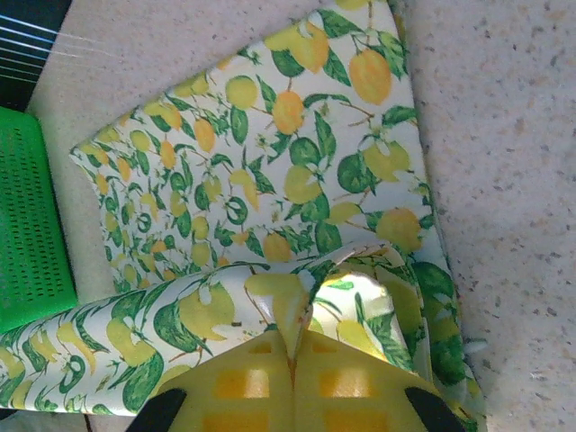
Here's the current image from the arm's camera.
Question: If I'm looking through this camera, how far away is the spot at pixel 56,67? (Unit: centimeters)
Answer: 44.5 centimeters

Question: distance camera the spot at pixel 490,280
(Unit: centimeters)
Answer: 14.5 centimeters

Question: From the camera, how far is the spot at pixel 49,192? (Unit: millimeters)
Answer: 488 millimeters

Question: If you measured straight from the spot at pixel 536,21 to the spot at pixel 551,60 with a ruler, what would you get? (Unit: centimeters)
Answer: 1.6 centimeters

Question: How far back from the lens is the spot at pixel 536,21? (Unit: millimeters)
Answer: 126 millimeters

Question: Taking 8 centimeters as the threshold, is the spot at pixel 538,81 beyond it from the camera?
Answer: Yes

